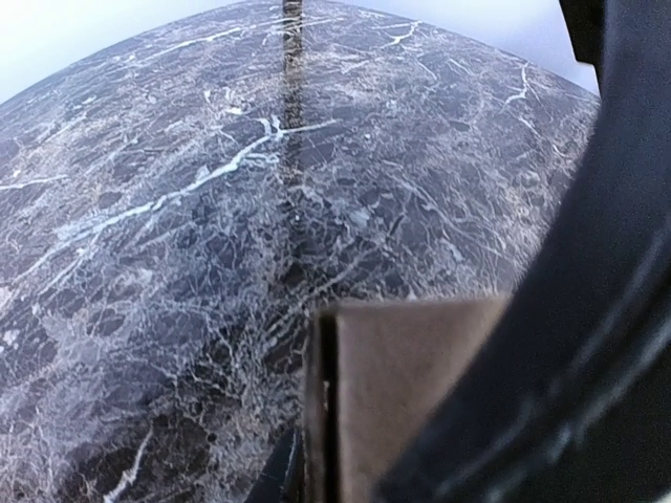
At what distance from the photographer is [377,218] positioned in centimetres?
18.2

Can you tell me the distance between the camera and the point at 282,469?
0.068m

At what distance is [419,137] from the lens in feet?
0.767

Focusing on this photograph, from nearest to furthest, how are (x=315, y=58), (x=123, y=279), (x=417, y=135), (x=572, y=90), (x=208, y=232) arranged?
(x=123, y=279)
(x=208, y=232)
(x=417, y=135)
(x=315, y=58)
(x=572, y=90)

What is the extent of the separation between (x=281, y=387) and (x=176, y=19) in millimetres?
574

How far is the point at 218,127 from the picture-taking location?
0.232m

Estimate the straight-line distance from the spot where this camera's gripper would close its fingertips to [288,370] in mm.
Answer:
43

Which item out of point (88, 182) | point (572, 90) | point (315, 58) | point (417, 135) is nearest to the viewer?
point (88, 182)

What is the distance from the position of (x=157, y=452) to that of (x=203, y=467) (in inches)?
0.72

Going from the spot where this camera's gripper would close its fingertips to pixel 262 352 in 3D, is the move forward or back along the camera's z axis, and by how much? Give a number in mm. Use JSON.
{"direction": "forward", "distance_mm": 42}

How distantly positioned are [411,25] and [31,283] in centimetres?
53.0

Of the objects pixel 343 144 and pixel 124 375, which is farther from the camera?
pixel 343 144

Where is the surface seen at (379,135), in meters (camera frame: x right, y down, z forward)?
(0.035, -0.079, 0.233)

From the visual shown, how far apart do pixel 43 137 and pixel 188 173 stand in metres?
0.172

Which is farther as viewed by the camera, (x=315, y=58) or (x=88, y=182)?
(x=315, y=58)

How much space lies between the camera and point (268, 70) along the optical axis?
0.974 feet

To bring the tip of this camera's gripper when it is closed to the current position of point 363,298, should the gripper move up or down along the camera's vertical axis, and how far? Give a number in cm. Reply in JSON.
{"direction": "up", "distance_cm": 3.5}

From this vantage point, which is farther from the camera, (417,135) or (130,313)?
(417,135)

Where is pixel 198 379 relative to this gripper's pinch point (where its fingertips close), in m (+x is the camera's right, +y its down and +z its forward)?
(-0.051, -0.006, 0.033)

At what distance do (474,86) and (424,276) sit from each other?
0.813ft

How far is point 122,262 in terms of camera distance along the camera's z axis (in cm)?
15.7

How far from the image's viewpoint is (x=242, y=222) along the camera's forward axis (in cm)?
17.7

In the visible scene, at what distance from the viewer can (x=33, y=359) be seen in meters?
0.120

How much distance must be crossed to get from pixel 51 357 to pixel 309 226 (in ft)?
0.456

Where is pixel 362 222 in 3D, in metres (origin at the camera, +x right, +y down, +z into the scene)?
(0.018, -0.015, 0.180)

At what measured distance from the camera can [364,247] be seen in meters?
0.170

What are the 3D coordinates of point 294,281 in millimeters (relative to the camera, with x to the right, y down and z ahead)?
(-14, 12, 156)
